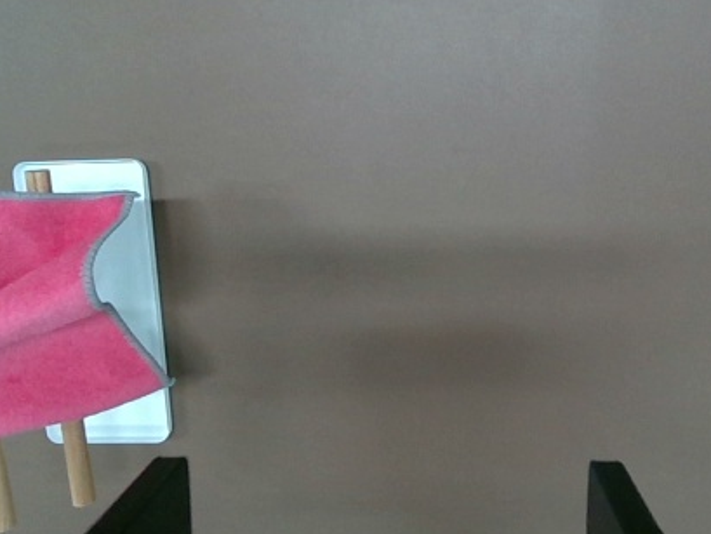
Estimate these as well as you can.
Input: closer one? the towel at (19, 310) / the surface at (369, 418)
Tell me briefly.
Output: That's the towel at (19, 310).
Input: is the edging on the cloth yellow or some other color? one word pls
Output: Gray
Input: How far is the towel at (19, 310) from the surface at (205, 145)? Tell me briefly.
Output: Looks like 18.0 cm.
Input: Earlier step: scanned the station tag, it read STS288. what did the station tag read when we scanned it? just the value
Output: STS288
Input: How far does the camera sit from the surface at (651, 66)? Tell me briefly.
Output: Estimated at 47.4 cm.
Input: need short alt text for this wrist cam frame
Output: Cloth draped over wooden rods
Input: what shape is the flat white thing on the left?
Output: It's a rectangle with rounded corners.
